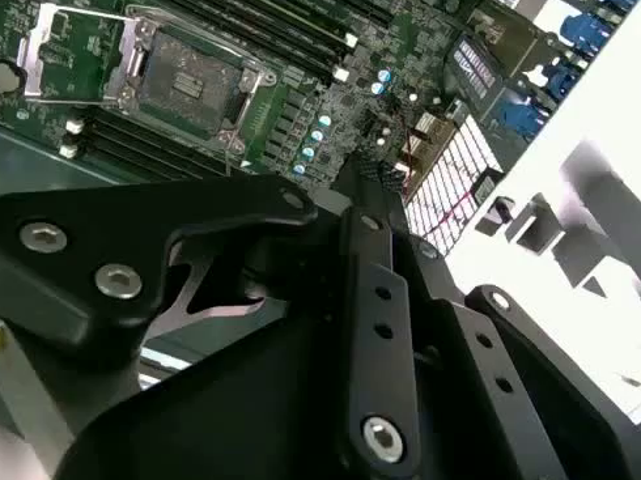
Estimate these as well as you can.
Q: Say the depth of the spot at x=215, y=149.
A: 14.5 in.
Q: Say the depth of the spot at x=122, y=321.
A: 2.7 in.
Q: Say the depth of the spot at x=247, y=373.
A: 3.0 in.
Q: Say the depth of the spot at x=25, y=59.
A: 11.2 in.
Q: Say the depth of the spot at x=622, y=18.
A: 6.9 in.
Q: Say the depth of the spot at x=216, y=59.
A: 13.1 in.
